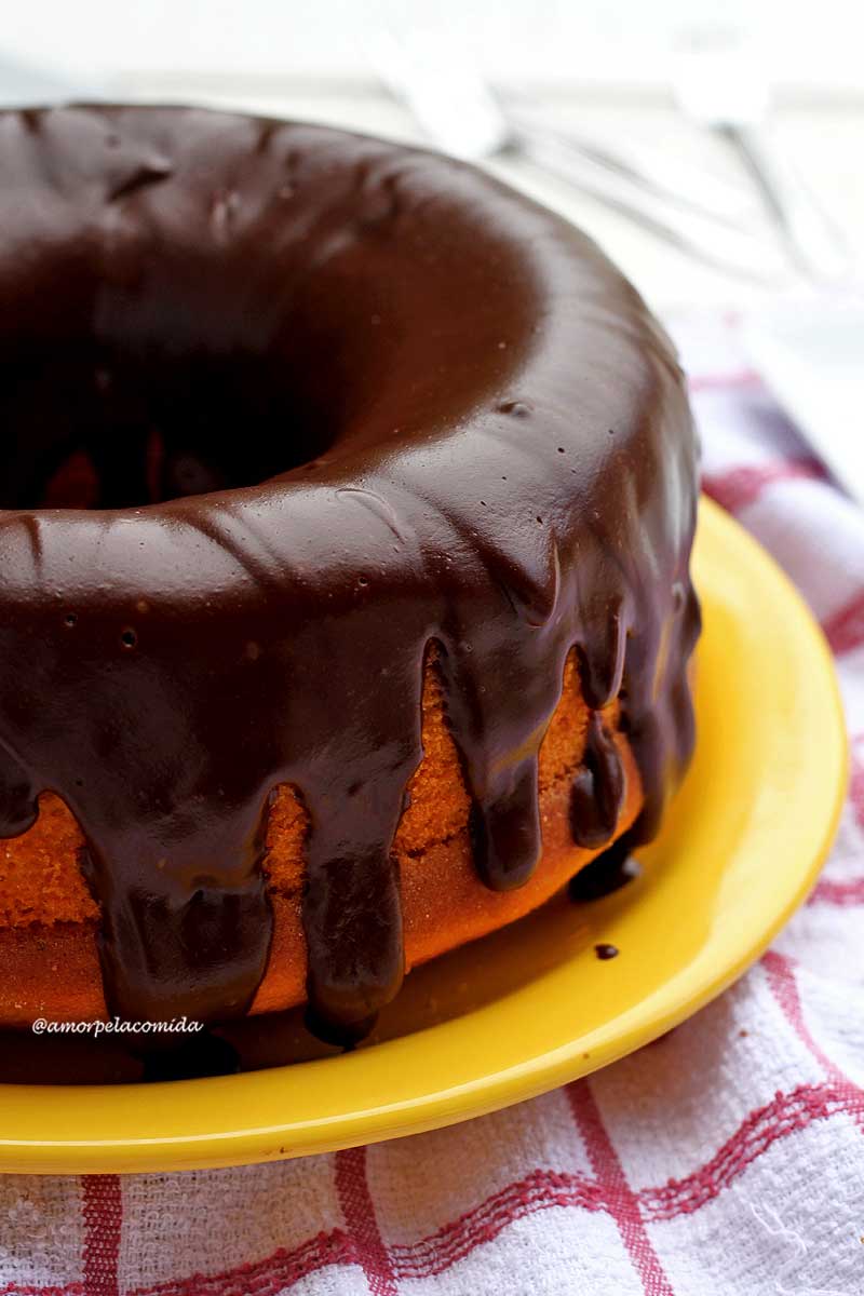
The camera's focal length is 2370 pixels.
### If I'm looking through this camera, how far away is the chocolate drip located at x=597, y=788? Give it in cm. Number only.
53.7

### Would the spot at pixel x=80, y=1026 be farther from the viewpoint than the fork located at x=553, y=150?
no

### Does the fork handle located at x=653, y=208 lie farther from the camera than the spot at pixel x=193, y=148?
yes

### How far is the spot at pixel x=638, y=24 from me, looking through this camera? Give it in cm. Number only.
106.4

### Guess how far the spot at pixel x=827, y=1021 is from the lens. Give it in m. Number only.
0.561

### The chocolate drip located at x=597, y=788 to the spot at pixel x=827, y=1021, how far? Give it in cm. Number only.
8.3

